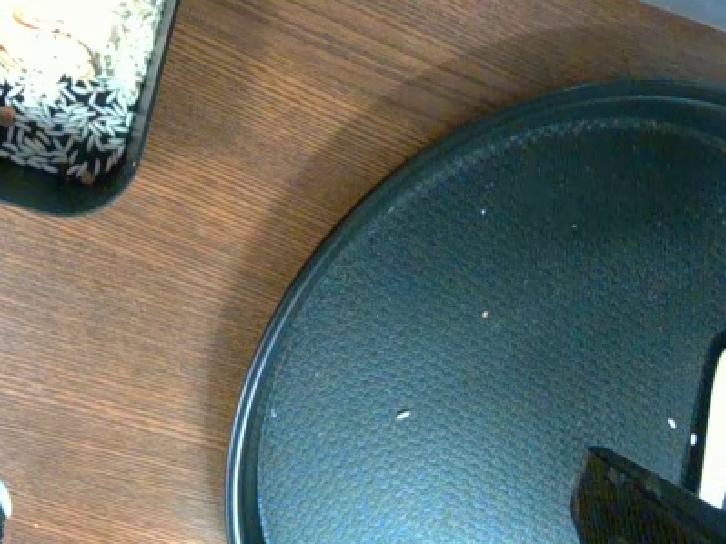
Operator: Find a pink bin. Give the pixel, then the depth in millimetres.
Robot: No pink bin visible
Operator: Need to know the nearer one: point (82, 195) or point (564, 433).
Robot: point (82, 195)
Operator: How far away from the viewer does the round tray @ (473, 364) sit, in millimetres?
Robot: 291
